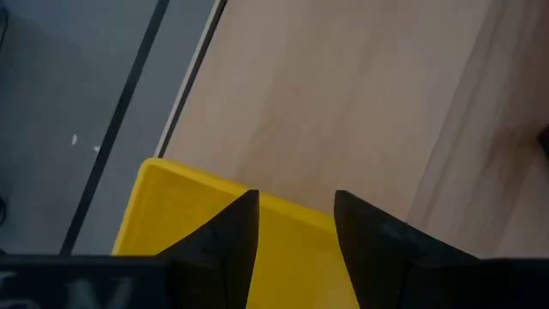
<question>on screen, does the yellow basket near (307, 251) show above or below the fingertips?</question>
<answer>The yellow basket near (307, 251) appears below the fingertips in the image.</answer>
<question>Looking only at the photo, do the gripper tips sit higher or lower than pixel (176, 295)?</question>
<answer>The gripper tips are higher in the photo.</answer>
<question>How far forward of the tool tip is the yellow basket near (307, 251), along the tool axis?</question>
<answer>Estimated 71 millimeters.</answer>
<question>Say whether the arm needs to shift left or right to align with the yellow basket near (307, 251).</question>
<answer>Hmm, right.</answer>
